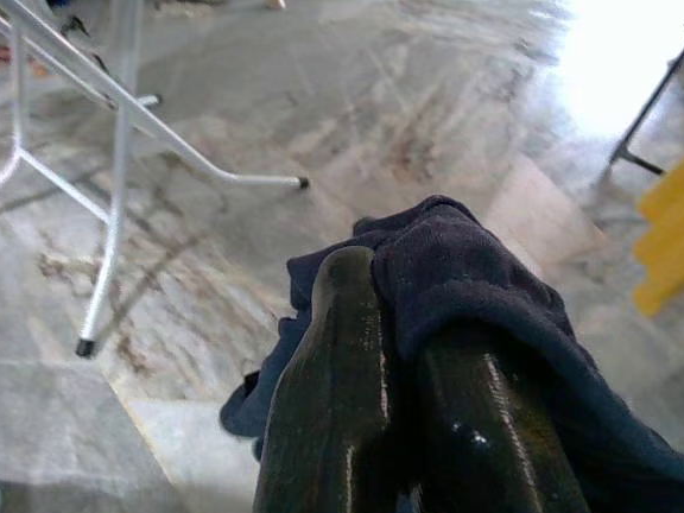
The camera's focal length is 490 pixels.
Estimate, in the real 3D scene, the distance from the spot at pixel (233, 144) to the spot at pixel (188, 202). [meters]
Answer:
0.220 m.
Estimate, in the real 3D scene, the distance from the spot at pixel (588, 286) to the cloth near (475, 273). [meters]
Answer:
1.065 m.
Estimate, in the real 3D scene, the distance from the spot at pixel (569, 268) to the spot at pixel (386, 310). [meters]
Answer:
1.082 m.
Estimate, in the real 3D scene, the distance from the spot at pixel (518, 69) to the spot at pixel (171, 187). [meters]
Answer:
1.126 m.
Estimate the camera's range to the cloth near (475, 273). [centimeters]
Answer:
6.8 cm.
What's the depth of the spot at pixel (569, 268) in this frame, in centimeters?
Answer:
103.1 cm.
